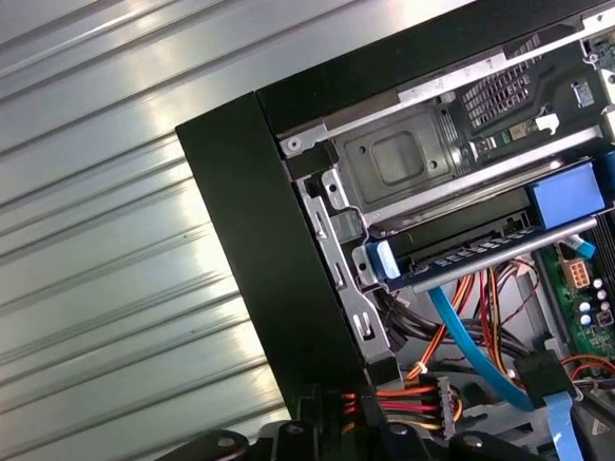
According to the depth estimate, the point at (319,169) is 0.168 m from the camera.
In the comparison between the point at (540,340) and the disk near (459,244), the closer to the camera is the disk near (459,244).
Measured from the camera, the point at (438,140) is 0.326 m away.
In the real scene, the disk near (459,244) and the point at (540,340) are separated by 0.204 m, point to point.
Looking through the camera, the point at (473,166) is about 0.323 m away.
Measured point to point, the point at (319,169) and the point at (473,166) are 0.200 m apart.
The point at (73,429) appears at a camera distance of 0.355 m.
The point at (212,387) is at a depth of 0.348 m.
